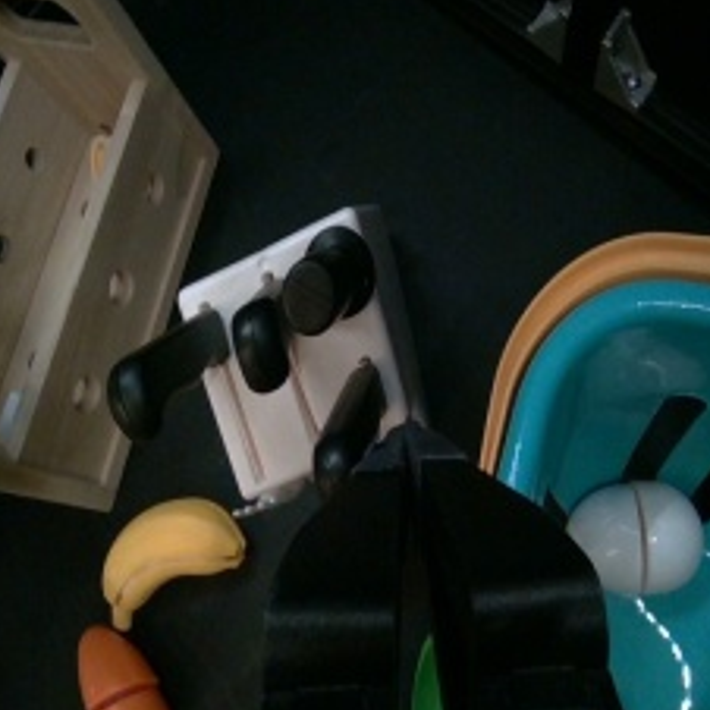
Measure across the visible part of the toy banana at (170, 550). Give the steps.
Physical span ≈ 8.6 cm
Edges: (101, 590), (232, 515)
Span in the image = √((232 − 101)² + (590 − 515)²) = 151 px
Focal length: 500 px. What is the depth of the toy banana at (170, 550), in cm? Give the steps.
Depth = focal length × physical span ÷ span in the image = 500 × 8.6 ÷ 151 = 28.5 cm
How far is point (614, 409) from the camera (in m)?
0.19
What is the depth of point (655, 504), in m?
0.21
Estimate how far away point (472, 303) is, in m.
0.29
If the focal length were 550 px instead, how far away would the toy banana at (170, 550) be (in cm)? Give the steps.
Depth = focal length × physical span ÷ span in the image = 550 × 8.6 ÷ 151 = 31.3 cm
